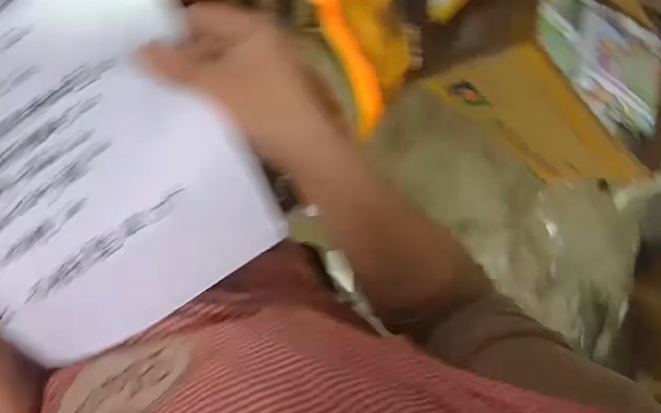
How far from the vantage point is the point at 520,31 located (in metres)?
1.298

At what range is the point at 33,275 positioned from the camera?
9.52 inches

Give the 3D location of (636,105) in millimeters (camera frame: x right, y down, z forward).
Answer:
(1069, -331, 1401)

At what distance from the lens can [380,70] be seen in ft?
2.192

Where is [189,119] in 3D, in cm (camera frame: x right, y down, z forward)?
(-7.8, -4.9, 26.0)

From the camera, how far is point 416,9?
0.679m

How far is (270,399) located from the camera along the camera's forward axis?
8.38 inches

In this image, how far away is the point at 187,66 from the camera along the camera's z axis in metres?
0.252

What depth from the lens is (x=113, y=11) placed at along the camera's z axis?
214mm

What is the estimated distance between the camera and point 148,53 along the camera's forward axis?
23.9cm

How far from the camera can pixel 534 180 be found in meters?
1.746

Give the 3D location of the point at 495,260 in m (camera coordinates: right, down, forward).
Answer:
(0.642, 0.203, 1.795)
